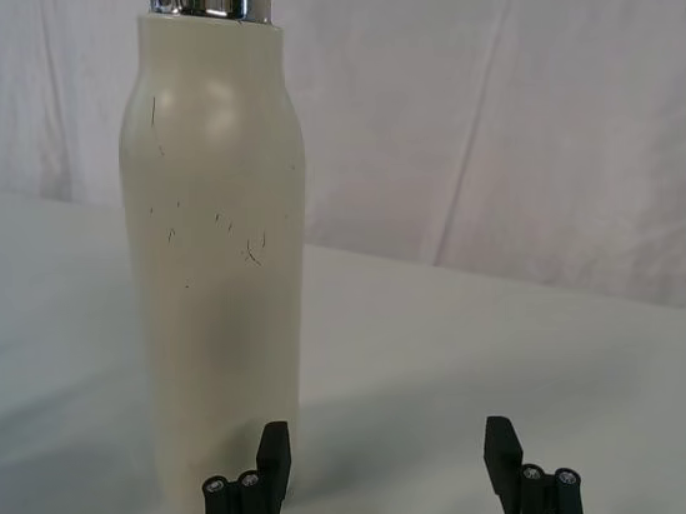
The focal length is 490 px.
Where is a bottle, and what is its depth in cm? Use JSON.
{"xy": [210, 135], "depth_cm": 15.2}
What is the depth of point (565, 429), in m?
0.298
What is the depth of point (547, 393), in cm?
33.1
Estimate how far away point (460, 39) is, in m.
0.481
